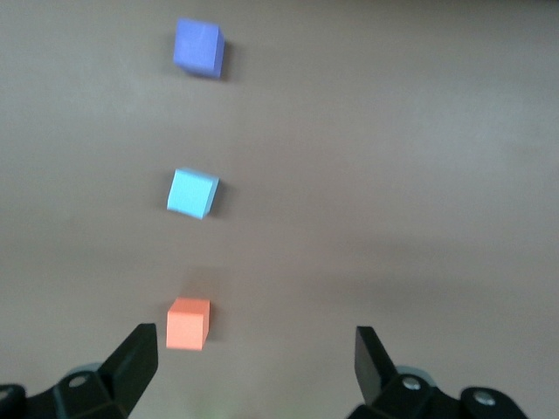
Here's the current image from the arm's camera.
Looking at the blue block at x=192, y=192 and pixel x=456, y=322, what sits nearer the lens is the blue block at x=192, y=192.
Relative to the camera, pixel x=31, y=25 sits at a depth of 52.8 centimetres.
Pixel x=267, y=51 has a depth from the camera of 54.6 centimetres.
The depth of pixel x=3, y=265 is 59.7 centimetres.
Going straight from pixel x=542, y=220 to the blue block at x=192, y=192 covers 62.3 centimetres.
